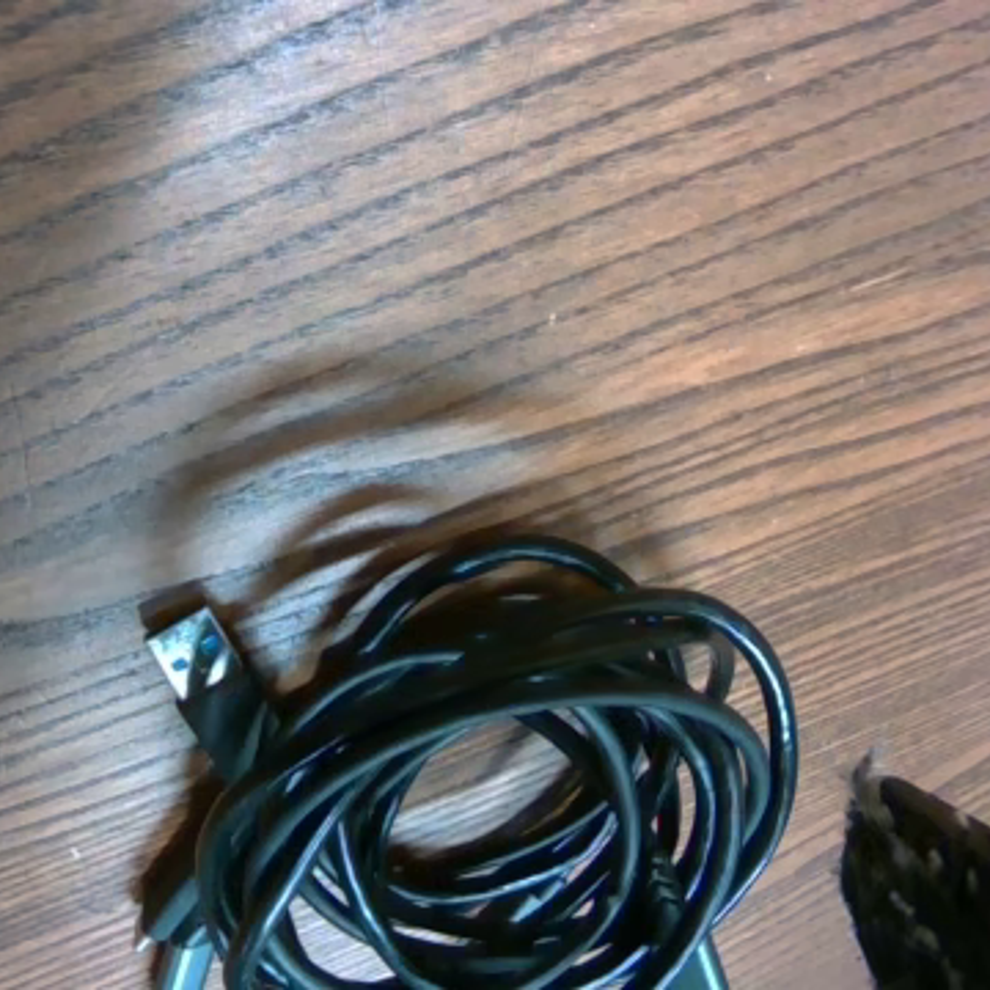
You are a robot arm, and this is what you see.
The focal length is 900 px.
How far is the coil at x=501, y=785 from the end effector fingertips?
The gap between the jaw tips and the coil at x=501, y=785 is about 113 mm.

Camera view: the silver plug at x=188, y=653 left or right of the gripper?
The silver plug at x=188, y=653 lies to the gripper's left.

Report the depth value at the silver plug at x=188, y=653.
By my estimate, the silver plug at x=188, y=653 is 148 mm from the camera.

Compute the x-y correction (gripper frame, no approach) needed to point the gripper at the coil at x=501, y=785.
In the end effector's frame, pointing the fingers straight at the coil at x=501, y=785 calls for a shift of 18 mm right and 75 mm down.

